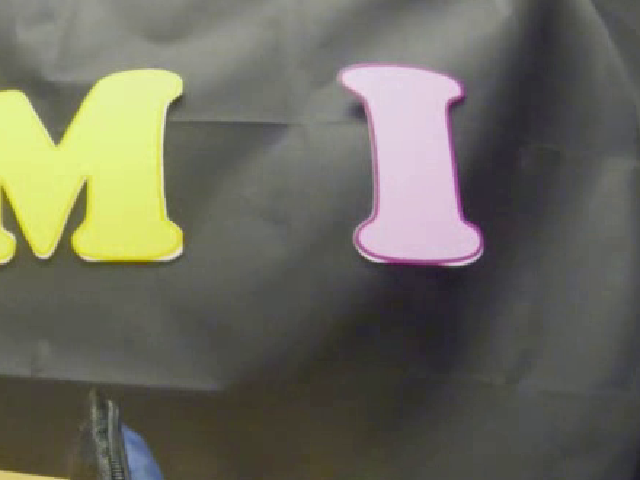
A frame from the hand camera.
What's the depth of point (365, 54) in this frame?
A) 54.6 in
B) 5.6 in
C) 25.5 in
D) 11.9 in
C
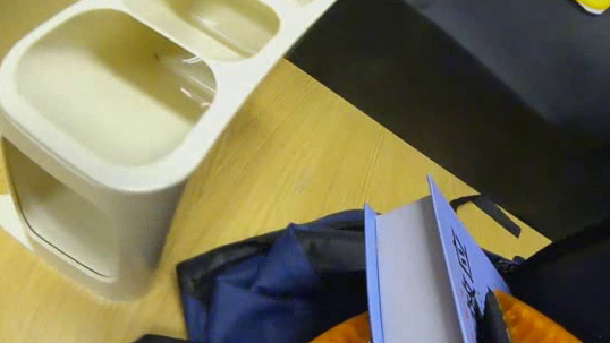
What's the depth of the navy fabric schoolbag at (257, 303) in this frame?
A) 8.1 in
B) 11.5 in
A
